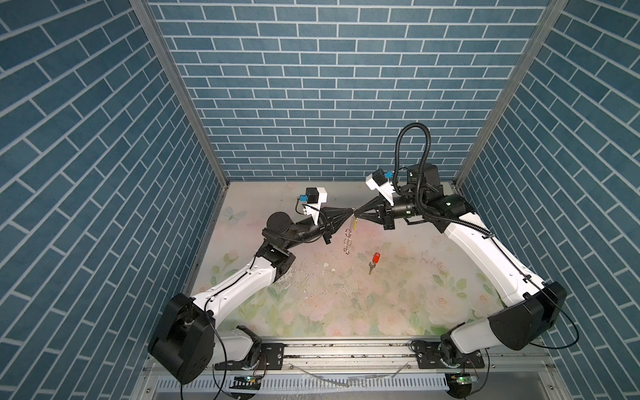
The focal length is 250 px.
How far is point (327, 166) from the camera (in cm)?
119.7
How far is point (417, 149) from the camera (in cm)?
112.8
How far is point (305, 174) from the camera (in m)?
1.239
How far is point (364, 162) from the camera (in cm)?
117.8
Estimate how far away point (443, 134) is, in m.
1.063
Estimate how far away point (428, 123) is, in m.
1.020
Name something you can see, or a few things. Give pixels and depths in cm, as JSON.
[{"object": "key with red tag", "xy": [375, 259], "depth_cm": 96.9}]
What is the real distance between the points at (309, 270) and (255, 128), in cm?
62.8
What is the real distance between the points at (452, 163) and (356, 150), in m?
0.477
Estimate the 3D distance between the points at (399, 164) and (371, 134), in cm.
51.5
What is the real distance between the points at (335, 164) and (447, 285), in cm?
70.4
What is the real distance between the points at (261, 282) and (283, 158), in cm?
73.3
